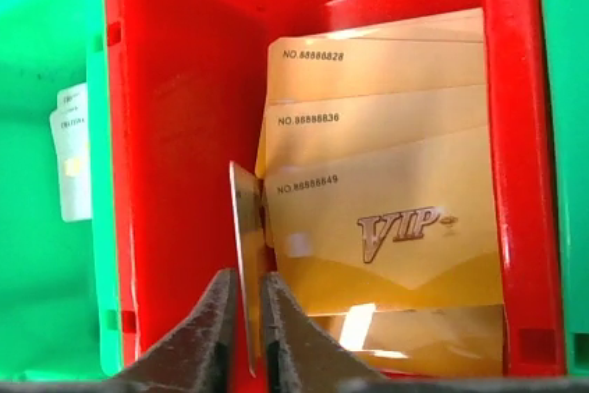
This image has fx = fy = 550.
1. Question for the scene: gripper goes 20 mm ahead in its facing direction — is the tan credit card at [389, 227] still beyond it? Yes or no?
Yes
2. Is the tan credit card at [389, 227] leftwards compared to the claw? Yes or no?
No
